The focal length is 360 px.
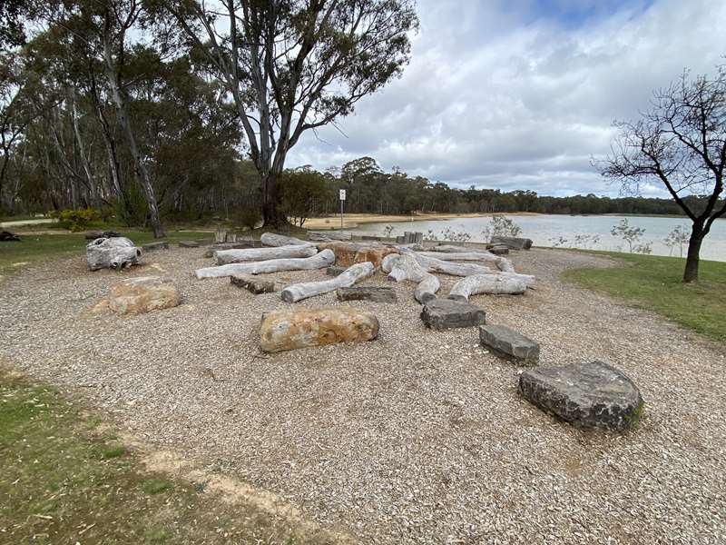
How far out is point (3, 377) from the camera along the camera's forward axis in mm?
3084

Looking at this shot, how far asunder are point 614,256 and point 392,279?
32.2ft

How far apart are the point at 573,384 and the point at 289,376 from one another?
230cm

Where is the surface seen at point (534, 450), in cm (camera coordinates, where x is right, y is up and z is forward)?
(112, -116, 231)

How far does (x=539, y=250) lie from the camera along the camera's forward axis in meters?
13.2

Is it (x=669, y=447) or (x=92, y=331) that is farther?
(x=92, y=331)

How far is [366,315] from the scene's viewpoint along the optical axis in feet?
12.8

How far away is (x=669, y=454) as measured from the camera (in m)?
2.31

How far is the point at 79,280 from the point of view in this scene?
6344mm

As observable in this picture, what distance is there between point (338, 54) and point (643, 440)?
16.0 metres

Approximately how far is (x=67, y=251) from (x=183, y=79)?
44.5 feet

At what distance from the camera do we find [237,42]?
1453 centimetres

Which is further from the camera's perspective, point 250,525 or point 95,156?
point 95,156

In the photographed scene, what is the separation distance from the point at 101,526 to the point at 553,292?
6939 millimetres

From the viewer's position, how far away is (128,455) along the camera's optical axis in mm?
2197

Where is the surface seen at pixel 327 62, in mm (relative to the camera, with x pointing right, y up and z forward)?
(-1485, 8703, 14719)

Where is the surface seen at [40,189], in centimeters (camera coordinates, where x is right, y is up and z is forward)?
(-3104, 799, 3419)

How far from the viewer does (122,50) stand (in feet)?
46.3

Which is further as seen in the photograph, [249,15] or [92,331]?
[249,15]

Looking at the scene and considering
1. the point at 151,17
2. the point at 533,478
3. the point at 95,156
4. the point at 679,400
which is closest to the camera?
the point at 533,478

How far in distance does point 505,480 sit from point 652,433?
129cm

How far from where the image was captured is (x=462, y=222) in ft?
134

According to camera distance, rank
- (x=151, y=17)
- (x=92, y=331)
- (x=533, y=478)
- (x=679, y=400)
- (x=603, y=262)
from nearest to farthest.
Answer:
(x=533, y=478), (x=679, y=400), (x=92, y=331), (x=603, y=262), (x=151, y=17)
